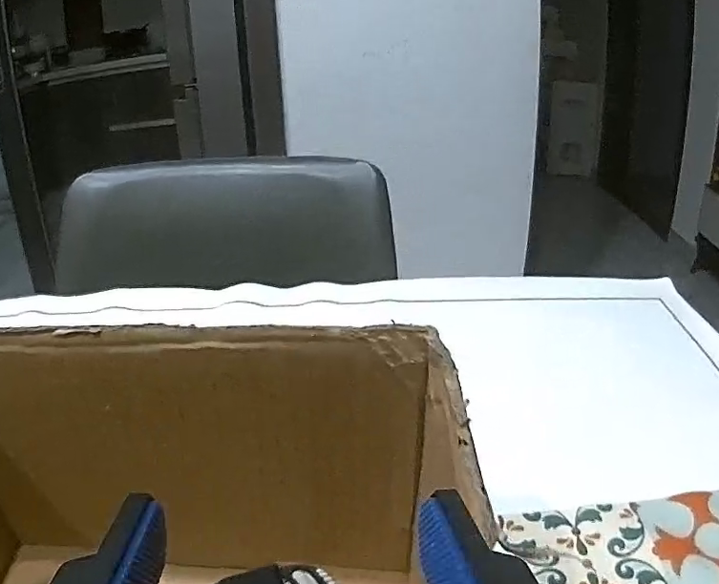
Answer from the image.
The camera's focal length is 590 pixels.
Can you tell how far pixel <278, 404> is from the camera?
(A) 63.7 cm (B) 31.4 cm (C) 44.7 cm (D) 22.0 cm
D
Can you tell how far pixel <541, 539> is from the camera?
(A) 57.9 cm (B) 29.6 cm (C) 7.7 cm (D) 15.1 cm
B
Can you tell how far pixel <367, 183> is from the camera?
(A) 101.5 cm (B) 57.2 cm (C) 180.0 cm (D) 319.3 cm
B
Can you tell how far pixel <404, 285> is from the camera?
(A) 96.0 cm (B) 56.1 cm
B
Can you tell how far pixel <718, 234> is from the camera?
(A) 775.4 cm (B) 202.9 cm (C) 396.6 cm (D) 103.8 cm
B
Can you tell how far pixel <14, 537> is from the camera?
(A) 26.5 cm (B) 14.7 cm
A
